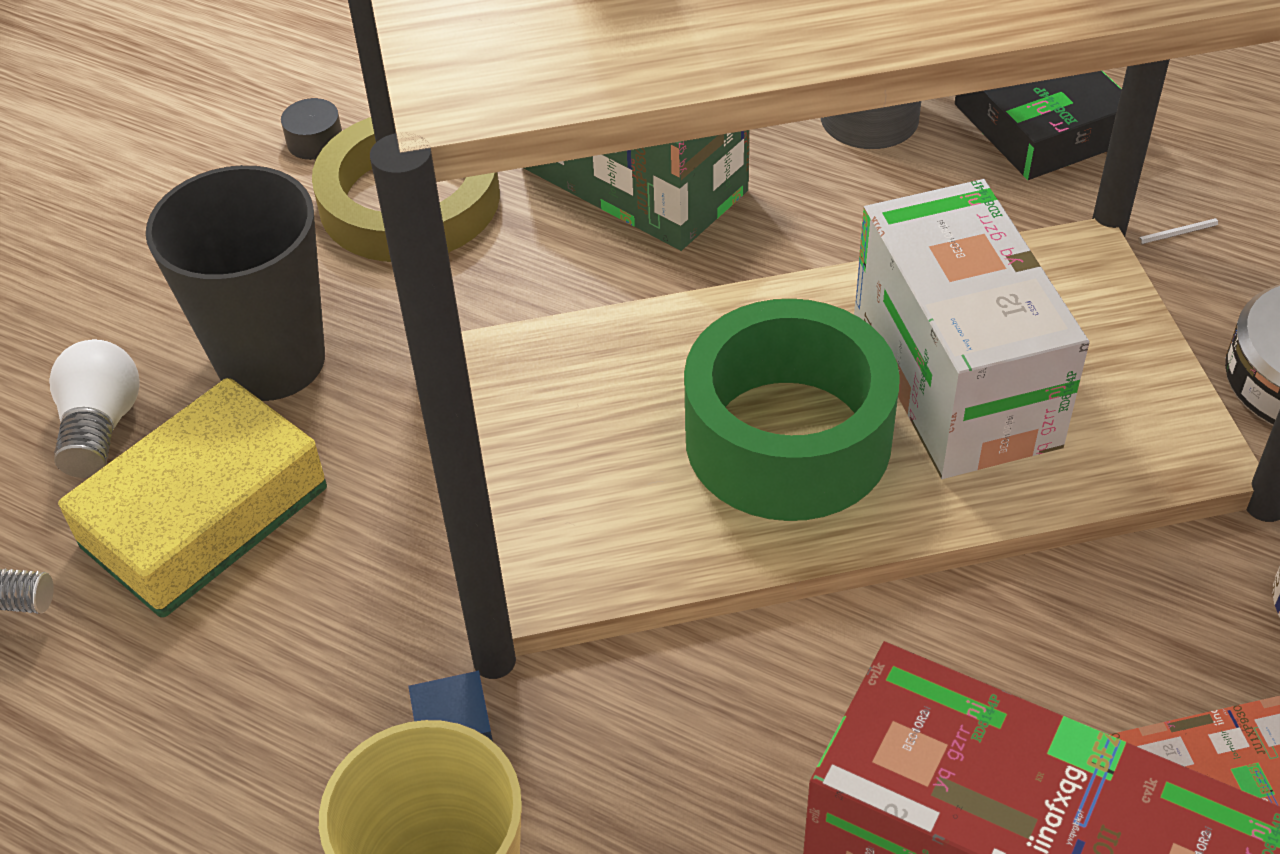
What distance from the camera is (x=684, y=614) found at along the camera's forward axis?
0.783 meters

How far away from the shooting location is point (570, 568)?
2.599 feet

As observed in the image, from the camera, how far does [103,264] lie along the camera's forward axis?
961 millimetres

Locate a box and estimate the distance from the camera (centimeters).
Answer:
(1046,120), 96.9 centimeters

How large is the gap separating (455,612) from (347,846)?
0.179m

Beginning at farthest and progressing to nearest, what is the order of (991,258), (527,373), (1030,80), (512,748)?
(527,373)
(991,258)
(512,748)
(1030,80)

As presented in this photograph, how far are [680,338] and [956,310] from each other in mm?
163

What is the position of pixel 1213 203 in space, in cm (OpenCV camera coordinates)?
(32.9, -12.8, 96.2)

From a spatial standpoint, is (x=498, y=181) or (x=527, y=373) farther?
(x=498, y=181)

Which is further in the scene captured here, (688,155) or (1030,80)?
(688,155)

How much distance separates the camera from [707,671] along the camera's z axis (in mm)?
770

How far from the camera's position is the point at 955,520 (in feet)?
2.633

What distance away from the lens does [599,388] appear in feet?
2.840

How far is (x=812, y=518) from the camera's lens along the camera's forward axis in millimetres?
805

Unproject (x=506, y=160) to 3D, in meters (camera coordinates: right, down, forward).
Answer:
(-0.044, -0.089, 0.558)

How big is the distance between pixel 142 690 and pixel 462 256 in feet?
1.023

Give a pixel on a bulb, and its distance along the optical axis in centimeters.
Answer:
(90, 403), 84.4 centimeters

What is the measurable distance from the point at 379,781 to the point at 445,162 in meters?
0.245

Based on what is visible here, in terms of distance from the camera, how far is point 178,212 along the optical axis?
0.851m
